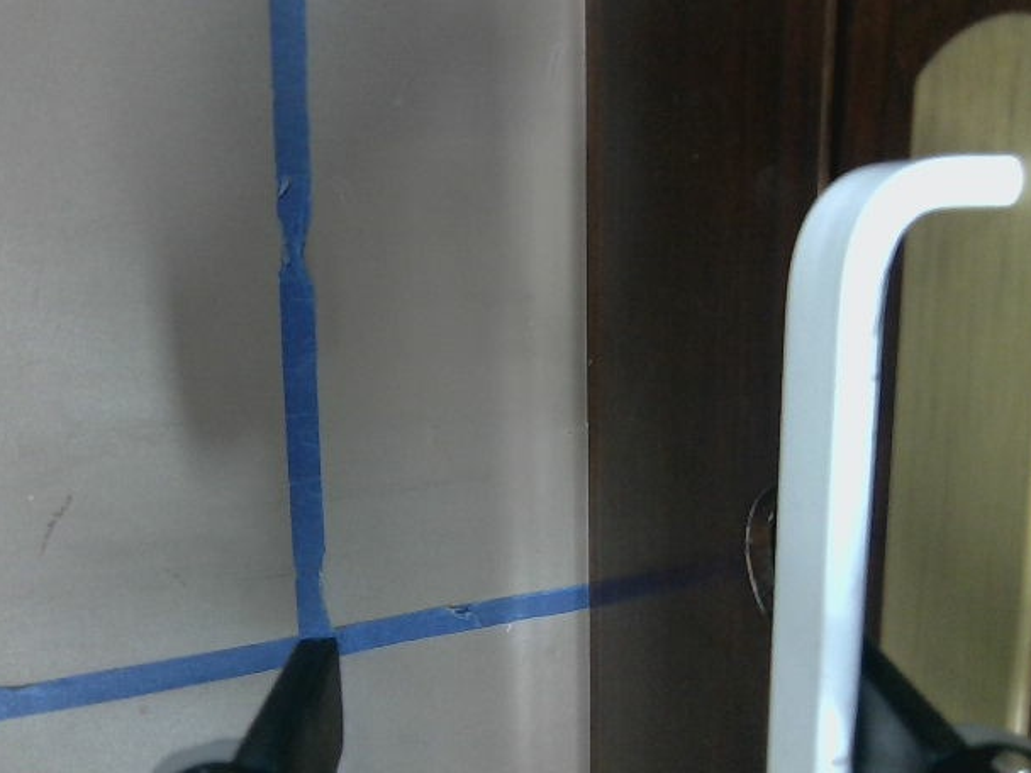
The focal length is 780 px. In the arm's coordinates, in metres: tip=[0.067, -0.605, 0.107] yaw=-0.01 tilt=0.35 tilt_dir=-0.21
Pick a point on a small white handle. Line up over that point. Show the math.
Small white handle: at (831, 470)
Going straight down, the gripper lands at: (438, 488)
Error right in the picture ≈ 0.034 m
Error up in the picture ≈ 0.043 m
Picture right, in the arm's axes = (cos(yaw), sin(yaw)) = (cos(-0.01), sin(-0.01)) = (1.000, -0.010)
Picture up, in the arm's axes = (-sin(yaw), cos(yaw)) = (0.010, 1.000)
Move = error right * picture right + error up * picture up = 0.034 * (1.000, -0.010) + 0.043 * (0.010, 1.000) = (0.034, 0.043) m
Target = tip + move = (0.067, -0.605) + (0.034, 0.043) = (0.101, -0.562) m
Length of the move = sqrt(0.034^2 + 0.043^2) = 0.055 m
Lined up to begin with (within 0.02 m)? 0.055 >= 0.02, so no
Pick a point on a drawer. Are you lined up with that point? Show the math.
Drawer: at (704, 297)
Going straight down, the gripper lands at: (438, 488)
Error right in the picture ≈ 0.052 m
Error up in the picture ≈ 0.068 m
Picture right, in the arm's axes = (cos(yaw), sin(yaw)) = (cos(-0.01), sin(-0.01)) = (1.000, -0.010)
Picture up, in the arm's axes = (-sin(yaw), cos(yaw)) = (0.010, 1.000)
Move = error right * picture right + error up * picture up = 0.052 * (1.000, -0.010) + 0.068 * (0.010, 1.000) = (0.053, 0.067) m
Target = tip + move = (0.067, -0.605) + (0.053, 0.067) = (0.120, -0.538) m
Length of the move = sqrt(0.053^2 + 0.067^2) = 0.085 m
Lined up (within 0.02 m)? 0.085 >= 0.02, so no
